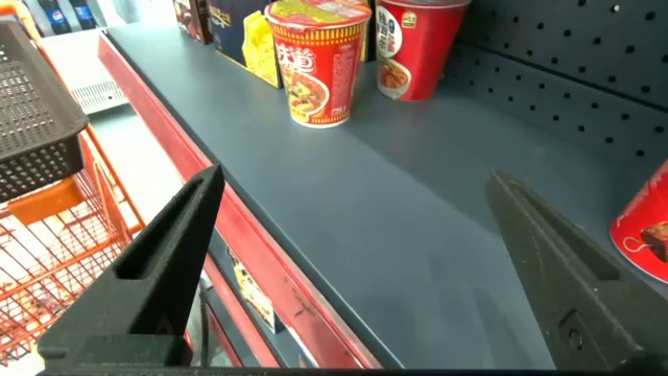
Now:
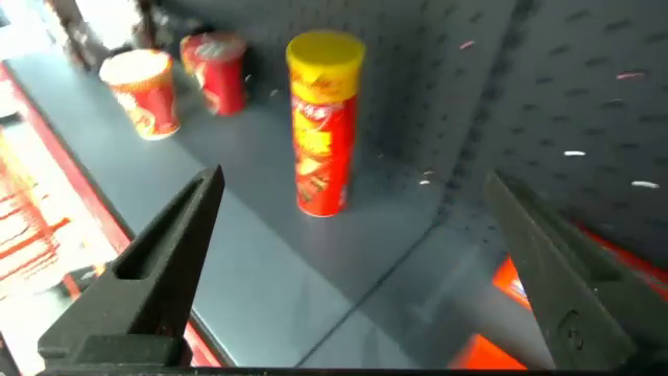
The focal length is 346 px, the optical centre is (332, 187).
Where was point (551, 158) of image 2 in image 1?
out of view
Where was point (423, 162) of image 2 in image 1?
out of view
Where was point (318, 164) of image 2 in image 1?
out of view
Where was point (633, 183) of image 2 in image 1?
out of view
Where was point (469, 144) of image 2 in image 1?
out of view
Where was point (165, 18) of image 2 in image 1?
out of view
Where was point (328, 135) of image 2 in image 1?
out of view
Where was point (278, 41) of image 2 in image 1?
out of view
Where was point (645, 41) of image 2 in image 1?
out of view
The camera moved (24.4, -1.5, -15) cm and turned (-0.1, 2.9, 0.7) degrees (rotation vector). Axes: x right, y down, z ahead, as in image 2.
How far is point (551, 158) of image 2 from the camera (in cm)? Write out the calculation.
In image 1: out of view, so can't triangulate
Depth ≈ 33.0 cm
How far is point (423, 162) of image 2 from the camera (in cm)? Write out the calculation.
In image 1: out of view, so can't triangulate
Depth ≈ 43.7 cm
